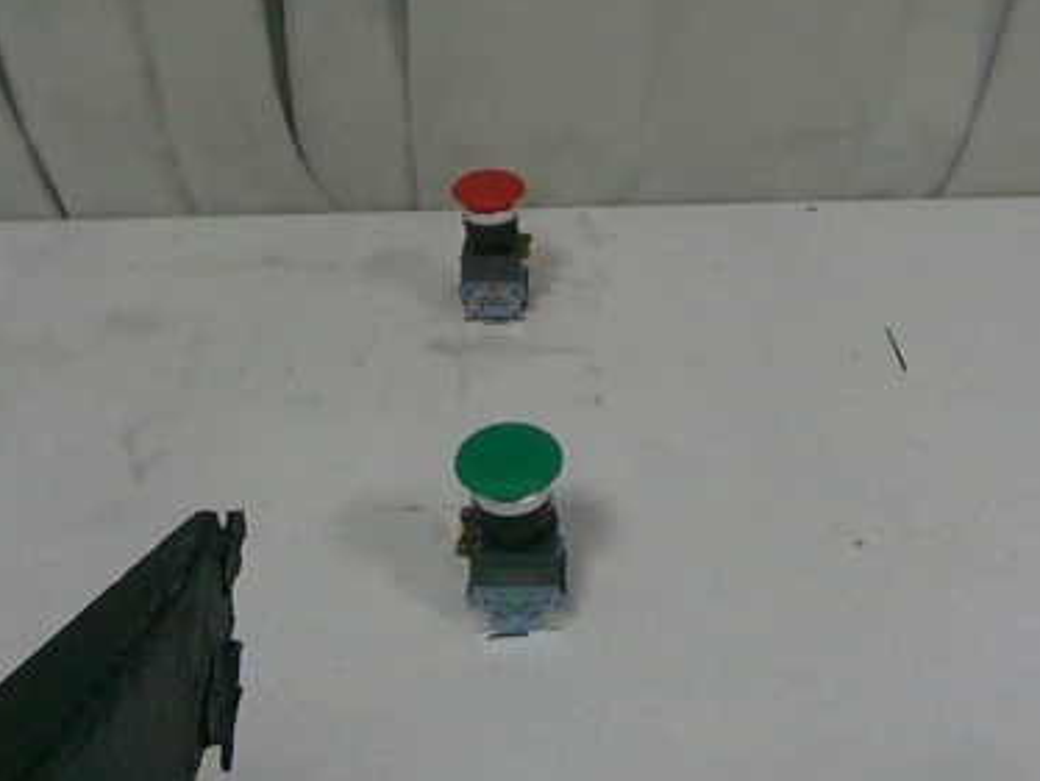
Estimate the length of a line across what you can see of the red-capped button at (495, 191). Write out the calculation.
Actual span ≈ 3.6 cm
Edge pixels: (454, 191), (524, 191)
Apparent span = 524 − 454 = 70 px
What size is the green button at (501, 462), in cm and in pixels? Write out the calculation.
Actual span ≈ 3.7 cm
Edge pixels: (454, 462), (560, 462)
Apparent span = 560 − 454 = 106 px
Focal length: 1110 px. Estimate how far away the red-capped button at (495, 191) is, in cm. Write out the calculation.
Distance = focal length × actual span ÷ apparent span = 1110 × 3.6 ÷ 70 = 57.1 cm
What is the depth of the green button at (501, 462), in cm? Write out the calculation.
Distance = focal length × actual span ÷ apparent span = 1110 × 3.7 ÷ 106 = 38.7 cm
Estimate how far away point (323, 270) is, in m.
0.65
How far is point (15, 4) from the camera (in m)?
0.61
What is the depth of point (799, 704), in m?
0.39
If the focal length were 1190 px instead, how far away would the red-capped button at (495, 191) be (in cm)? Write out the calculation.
Distance = focal length × actual span ÷ apparent span = 1190 × 3.6 ÷ 70 = 61.2 cm
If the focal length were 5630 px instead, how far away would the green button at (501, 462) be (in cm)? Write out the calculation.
Distance = focal length × actual span ÷ apparent span = 5630 × 3.7 ÷ 106 = 196.5 cm
